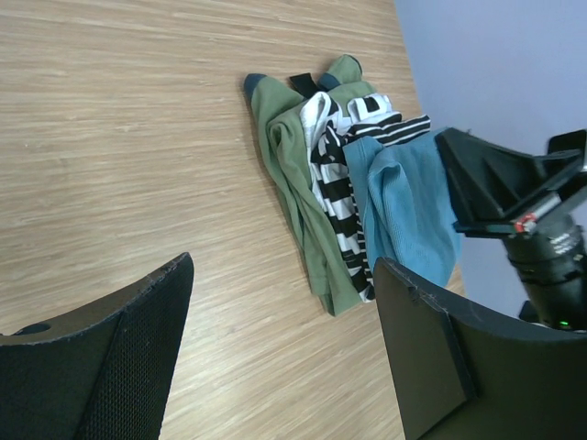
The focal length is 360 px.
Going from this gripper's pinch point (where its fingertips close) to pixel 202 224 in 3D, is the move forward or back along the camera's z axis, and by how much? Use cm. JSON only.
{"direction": "forward", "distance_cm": 17.5}

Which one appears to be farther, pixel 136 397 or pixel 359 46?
pixel 359 46

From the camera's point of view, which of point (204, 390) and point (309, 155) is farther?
point (309, 155)

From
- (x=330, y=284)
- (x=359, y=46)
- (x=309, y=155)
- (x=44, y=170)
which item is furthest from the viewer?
(x=359, y=46)

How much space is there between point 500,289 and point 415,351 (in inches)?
21.89

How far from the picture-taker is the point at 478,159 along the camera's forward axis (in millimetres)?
289

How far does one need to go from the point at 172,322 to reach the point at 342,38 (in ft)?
1.486

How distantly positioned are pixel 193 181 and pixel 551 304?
33.0 centimetres

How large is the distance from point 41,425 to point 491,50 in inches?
24.41

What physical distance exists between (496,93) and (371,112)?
0.237 meters

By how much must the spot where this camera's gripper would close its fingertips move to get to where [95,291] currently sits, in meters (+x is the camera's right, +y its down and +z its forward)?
(-0.146, 0.034, 0.119)

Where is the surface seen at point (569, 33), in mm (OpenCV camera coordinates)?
(339, -233, 440)

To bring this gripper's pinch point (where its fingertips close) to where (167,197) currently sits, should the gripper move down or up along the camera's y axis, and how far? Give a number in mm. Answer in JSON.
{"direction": "up", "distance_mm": 39}

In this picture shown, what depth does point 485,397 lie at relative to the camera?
6.7cm

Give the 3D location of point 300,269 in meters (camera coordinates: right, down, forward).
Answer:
(0.006, 0.050, 0.380)

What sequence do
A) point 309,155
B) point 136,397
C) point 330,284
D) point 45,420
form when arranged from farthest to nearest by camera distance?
point 330,284 → point 309,155 → point 136,397 → point 45,420

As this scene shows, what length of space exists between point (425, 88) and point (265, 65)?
0.305 metres

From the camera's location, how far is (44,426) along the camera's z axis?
0.062 meters

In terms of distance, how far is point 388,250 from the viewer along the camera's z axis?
12.82 inches

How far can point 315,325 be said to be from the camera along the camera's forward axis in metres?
0.381

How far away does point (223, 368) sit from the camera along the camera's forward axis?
317 millimetres

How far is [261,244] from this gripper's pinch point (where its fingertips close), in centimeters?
21.0

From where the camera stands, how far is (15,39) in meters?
0.259

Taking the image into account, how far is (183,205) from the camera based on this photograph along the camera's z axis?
316 millimetres

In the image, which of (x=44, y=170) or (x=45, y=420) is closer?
(x=45, y=420)

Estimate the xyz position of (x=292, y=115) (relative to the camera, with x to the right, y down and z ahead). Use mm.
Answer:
(-2, -100, 341)

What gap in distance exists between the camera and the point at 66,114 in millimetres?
272
